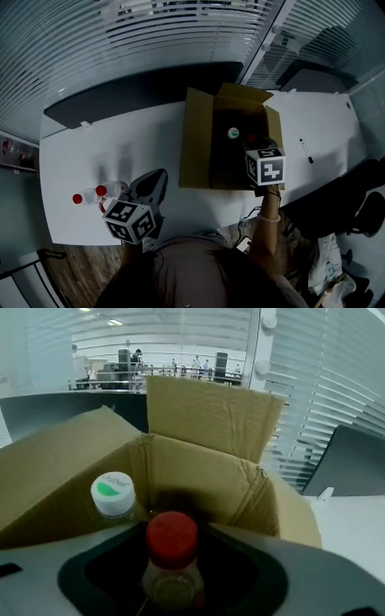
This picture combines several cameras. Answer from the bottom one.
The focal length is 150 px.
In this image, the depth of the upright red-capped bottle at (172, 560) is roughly 8.8 cm.
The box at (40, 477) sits 10.9 cm from the camera.
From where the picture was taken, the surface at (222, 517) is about 26.0 cm away.
